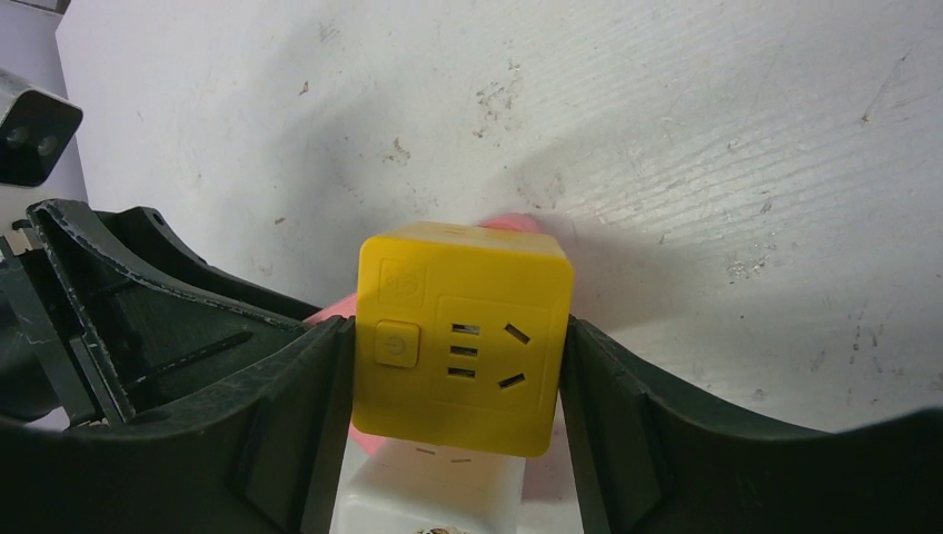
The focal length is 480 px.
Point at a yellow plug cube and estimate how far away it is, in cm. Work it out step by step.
Position in the image: (463, 286)
Endpoints: (356, 326), (562, 348)
Size in the image = √((562 − 356)² + (348 − 326)²) = 207 px
Physical size ≈ 5.7 cm
Depth = focal length × physical size / size in the image = 480 × 5.7 / 207 = 13.2 cm
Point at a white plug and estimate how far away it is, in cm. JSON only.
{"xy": [427, 488], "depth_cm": 16.0}
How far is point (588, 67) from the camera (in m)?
0.198
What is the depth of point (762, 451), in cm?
4.7
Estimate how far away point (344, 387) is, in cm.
12.8
